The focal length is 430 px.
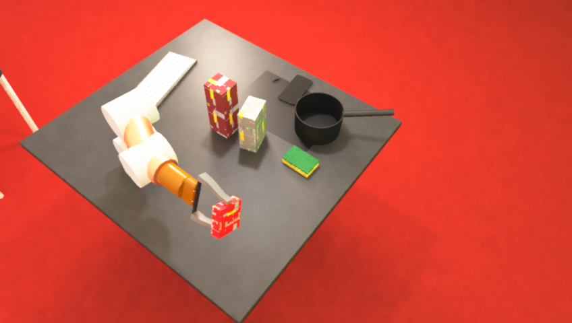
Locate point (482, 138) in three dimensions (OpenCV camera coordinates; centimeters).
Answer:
(108.3, -12.4, 237.5)

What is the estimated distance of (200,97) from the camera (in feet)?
5.346

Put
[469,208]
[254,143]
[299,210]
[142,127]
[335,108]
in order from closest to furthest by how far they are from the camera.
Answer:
[142,127]
[299,210]
[254,143]
[335,108]
[469,208]

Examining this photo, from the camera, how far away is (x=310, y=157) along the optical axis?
1.444 metres

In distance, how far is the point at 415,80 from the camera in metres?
2.644

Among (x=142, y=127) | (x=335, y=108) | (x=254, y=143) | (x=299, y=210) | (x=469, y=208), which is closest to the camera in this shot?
(x=142, y=127)

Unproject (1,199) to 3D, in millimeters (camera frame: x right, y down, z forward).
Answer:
(-1354, 181, 2049)

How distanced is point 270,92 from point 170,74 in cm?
40.0

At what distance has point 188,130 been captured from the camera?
1530 millimetres

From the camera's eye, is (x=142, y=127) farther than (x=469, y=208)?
No

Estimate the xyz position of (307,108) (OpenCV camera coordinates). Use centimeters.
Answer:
(7.8, -19.6, 157.7)

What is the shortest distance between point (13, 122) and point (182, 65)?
4.093ft

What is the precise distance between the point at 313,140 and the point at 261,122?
19.7 centimetres

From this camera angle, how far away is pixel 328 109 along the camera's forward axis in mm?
1576

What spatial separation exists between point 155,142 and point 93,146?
1.510ft

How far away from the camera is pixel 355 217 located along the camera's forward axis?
6.735 ft

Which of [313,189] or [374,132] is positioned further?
[374,132]

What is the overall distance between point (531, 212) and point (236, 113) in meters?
1.558

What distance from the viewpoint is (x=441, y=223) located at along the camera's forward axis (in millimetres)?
2046

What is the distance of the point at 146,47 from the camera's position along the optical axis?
2.750 metres

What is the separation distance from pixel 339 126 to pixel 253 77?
442mm

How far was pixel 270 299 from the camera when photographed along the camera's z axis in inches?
70.93

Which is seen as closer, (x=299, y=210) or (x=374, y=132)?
(x=299, y=210)
